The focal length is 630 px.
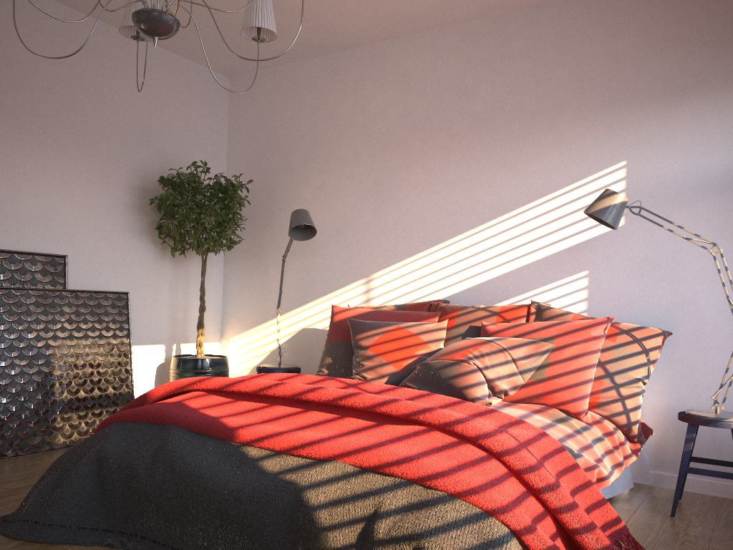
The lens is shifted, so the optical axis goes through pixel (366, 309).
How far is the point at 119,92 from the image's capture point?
15.1 ft

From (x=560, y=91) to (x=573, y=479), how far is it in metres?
2.65

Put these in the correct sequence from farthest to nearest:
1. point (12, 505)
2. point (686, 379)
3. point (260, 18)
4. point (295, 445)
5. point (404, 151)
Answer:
point (404, 151) > point (686, 379) > point (12, 505) > point (260, 18) > point (295, 445)

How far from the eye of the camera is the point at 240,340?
5388 mm

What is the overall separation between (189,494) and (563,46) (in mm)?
3375

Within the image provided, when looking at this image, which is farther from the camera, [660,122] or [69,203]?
[69,203]

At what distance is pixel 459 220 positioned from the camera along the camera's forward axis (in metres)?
4.29

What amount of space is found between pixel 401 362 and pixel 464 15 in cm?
238

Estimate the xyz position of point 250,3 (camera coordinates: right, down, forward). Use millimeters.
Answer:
(-454, -1203, 2488)

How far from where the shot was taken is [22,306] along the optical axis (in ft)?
12.7

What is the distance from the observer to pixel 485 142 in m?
4.19

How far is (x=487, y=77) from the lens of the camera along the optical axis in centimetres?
420

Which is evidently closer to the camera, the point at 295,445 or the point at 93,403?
the point at 295,445

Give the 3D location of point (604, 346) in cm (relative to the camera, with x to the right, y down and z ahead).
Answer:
(127, 19, 339)

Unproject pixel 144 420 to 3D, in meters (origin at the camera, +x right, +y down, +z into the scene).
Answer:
(-0.92, 0.46, 2.64)

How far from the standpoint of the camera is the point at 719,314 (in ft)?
11.3

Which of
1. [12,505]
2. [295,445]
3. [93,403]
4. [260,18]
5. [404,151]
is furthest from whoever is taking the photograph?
[404,151]

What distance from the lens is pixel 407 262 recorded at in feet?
14.8

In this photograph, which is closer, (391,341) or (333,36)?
(391,341)

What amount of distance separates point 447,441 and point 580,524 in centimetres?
47

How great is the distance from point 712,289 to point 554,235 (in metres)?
0.93

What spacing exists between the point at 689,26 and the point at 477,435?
2.87m

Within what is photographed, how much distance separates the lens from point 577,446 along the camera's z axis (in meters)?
2.71
